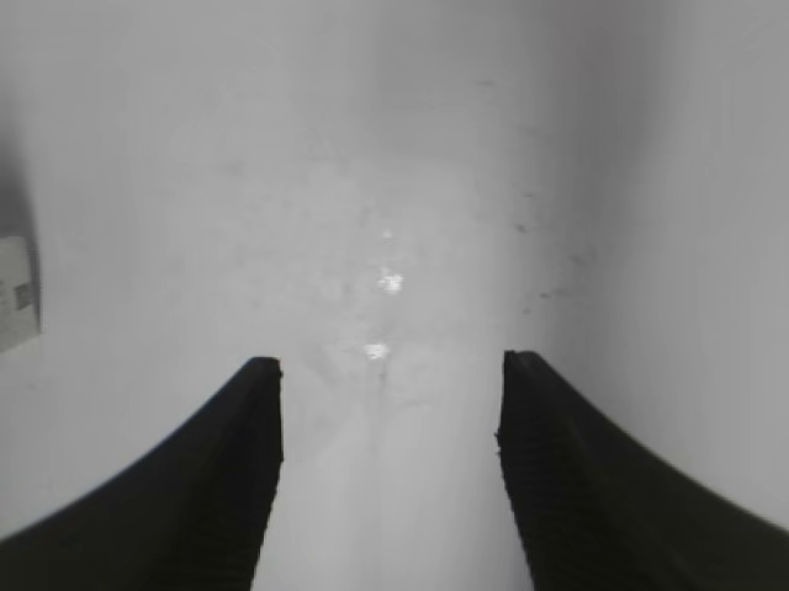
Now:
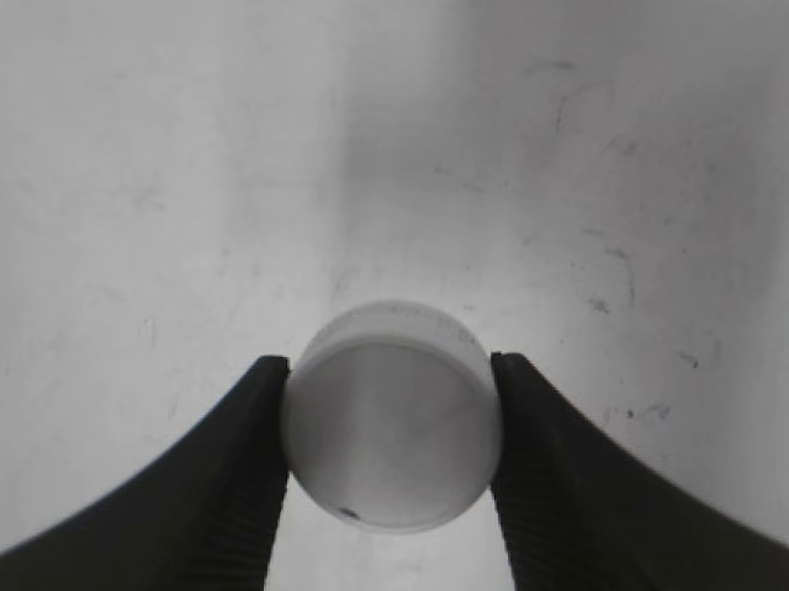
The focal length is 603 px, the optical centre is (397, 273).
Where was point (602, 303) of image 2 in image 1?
[524, 228]
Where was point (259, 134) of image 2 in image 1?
[316, 126]
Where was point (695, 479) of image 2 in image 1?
[582, 336]
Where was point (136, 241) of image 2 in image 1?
[235, 194]
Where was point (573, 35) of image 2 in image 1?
[503, 68]
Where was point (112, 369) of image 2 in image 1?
[216, 279]
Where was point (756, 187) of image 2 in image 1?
[609, 157]
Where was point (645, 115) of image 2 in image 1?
[545, 115]
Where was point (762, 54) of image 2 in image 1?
[609, 80]
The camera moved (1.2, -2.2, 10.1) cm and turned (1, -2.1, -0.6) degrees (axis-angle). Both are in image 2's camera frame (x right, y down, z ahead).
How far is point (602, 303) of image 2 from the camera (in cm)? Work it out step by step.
In image 1: (524, 228)
Lens distortion: small
With the camera's turn undone = (524, 228) rotated by (-1, 2.1, 0.6) degrees = (548, 240)
Disparity in y = 240 - 303 = -63 px
Pixels from centre = 240 - 273 = -33 px
Depth = (focal length * move down - pixels from centre * move ahead) / disparity = (603 * (-2.2) - (-33) * 10.1) / (-63) = (-1326.6 - (-333.3)) / (-63) = -993.3 / (-63) = 15.8 cm
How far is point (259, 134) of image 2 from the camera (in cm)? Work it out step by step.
In image 1: (316, 126)
Lens distortion: small
With the camera's turn undone = (316, 126) rotated by (-1, 2.1, 0.6) degrees = (340, 137)
Disparity in x = 340 - 259 = 81 px
Pixels from centre = 340 - 397 = -57 px
Depth = (focal length * move right - pixels from centre * move ahead) / disparity = (603 * 1.2 - (-57) * 10.1) / 81 = (723.6 - (-575.7)) / 81 = 1299.3 / 81 = 16.0 cm
